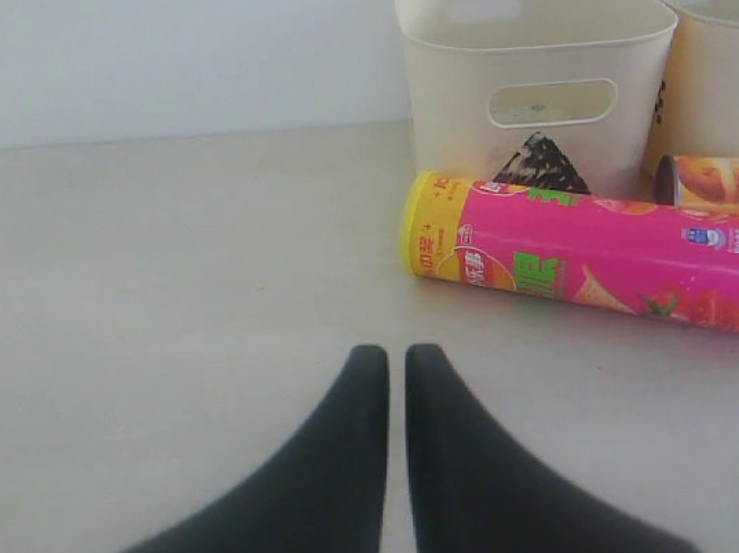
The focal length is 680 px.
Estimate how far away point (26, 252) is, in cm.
51.5
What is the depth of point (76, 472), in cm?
33.7
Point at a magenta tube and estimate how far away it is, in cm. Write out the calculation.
Position in the image: (595, 251)
Edge pixels: (586, 304), (600, 198)
Size in the image = sqrt((600 - 586)^2 + (304 - 198)^2) = 107 px
Actual size ≈ 6.3 cm
Depth = focal length * actual size / size in the image = 680 * 6.3 / 107 = 40.0 cm
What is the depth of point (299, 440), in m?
0.08
